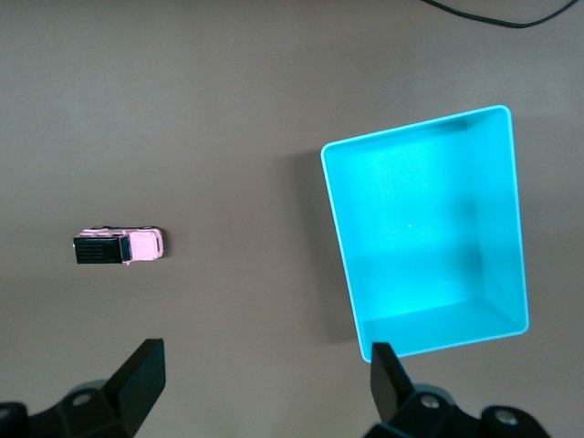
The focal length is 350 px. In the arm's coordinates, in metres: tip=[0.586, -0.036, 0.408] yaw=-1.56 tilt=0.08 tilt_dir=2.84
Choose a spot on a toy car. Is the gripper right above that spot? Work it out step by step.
Toy car: pixel (102, 244)
Where the gripper would land: (291, 209)
Offset right in the image: about -0.277 m
Offset up in the image: about -0.040 m
Image right, in the arm's axes = (cos(yaw), sin(yaw)) = (cos(-1.56), sin(-1.56)) = (0.011, -1.000)
Image up, in the arm's axes = (-sin(yaw), cos(yaw)) = (1.000, 0.011)
Move = offset right * image right + offset up * image up = -0.277 * (0.011, -1.000) + (-0.040) * (1.000, 0.011) = (-0.043, 0.277) m
Target = tip + move = (0.586, -0.036) + (-0.043, 0.277) = (0.543, 0.241) m
Distance to move = sqrt((-0.043)^2 + 0.277^2) = 0.280 m
Lined up (within 0.02 m)? 0.280 >= 0.02, so no
